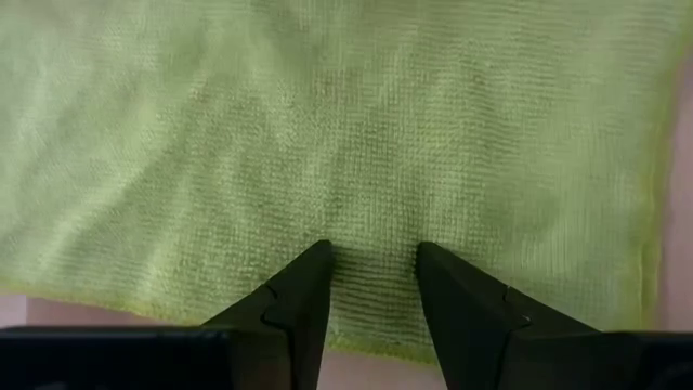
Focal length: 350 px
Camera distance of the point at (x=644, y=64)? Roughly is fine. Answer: Approx. 11 cm.
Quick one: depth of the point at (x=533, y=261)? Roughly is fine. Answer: Approx. 11 cm.
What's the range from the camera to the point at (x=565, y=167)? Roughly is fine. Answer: Approx. 11 cm.
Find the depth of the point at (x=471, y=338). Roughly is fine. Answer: Approx. 7 cm.
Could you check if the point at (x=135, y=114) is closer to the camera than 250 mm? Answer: Yes.
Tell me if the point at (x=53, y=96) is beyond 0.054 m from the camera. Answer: Yes.
